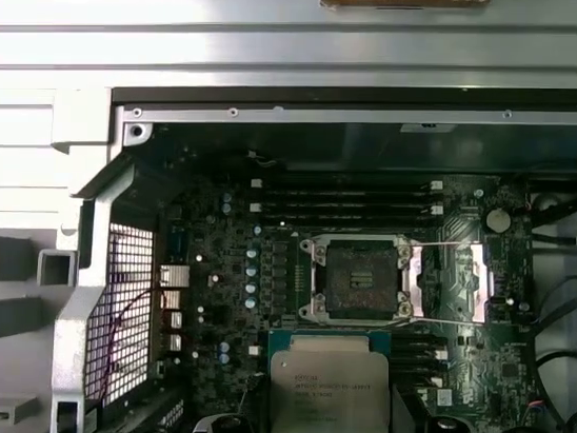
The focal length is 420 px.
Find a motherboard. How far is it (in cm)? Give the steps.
Location: (413, 262)
Edges: (184, 321), (532, 321)
Span in the image = 532 − 184 = 348 px
True span ≈ 28.6 cm
Distance from the camera = focal length × true span / span in the image = 420 × 28.6 / 348 = 34.5 cm
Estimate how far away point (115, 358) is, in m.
0.256
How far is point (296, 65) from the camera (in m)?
0.389
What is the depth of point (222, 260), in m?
0.354
